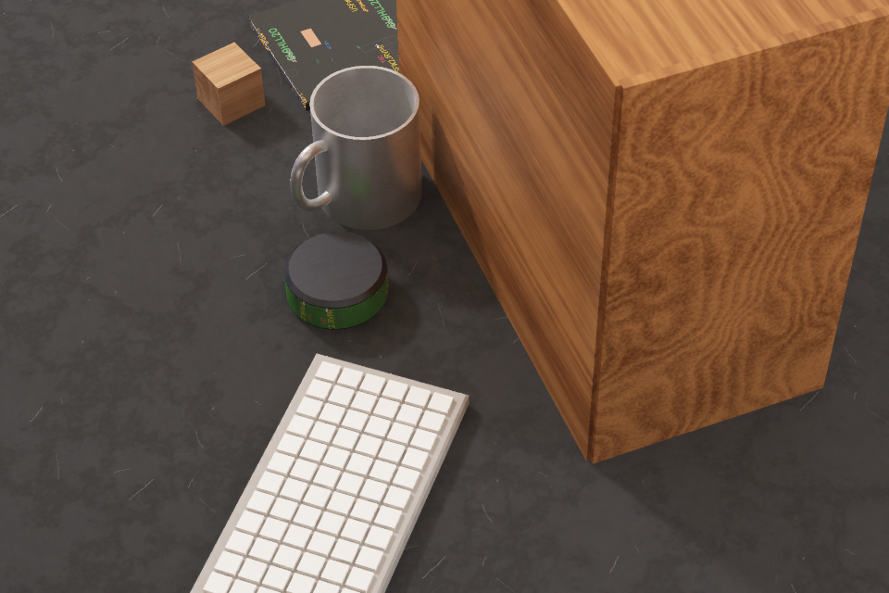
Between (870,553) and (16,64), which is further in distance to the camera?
(16,64)

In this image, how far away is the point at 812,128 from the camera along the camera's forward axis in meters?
1.19

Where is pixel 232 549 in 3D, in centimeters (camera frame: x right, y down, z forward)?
(-15.5, 18.5, 131.1)

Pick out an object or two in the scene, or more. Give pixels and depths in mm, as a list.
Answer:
- block [229, 83]: 1607 mm
- can [336, 280]: 1461 mm

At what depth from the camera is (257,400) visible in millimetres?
1424

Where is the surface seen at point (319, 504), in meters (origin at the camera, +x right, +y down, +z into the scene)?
(-0.093, 0.155, 1.336)

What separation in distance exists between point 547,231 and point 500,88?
111 millimetres

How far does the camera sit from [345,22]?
171.6 cm

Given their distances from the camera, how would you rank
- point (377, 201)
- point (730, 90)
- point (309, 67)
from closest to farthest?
point (730, 90) → point (377, 201) → point (309, 67)

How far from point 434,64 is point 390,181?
0.11 metres

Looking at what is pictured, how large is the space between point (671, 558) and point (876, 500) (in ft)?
0.55

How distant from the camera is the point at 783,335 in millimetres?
1350

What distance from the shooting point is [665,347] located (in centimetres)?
130.3

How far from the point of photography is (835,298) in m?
1.34

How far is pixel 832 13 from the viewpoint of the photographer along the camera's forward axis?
3.723 feet

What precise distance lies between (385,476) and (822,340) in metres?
0.35

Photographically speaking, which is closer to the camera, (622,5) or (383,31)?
(622,5)

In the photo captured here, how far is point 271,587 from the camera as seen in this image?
1.29 metres
